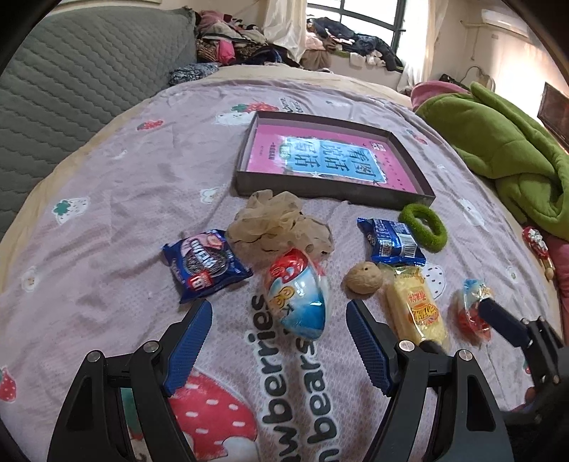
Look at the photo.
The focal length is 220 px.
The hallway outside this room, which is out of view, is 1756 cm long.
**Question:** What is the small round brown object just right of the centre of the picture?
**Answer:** It looks like a walnut.

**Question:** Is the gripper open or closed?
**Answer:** It is open.

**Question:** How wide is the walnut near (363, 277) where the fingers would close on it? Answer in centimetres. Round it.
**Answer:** 3

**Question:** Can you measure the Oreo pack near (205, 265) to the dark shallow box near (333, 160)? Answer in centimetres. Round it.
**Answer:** 27

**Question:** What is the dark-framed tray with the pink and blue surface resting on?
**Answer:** The tray is resting on the bed.

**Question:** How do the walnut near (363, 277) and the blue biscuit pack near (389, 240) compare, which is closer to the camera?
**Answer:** walnut

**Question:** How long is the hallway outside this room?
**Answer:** The hallway is 1756 cm long.

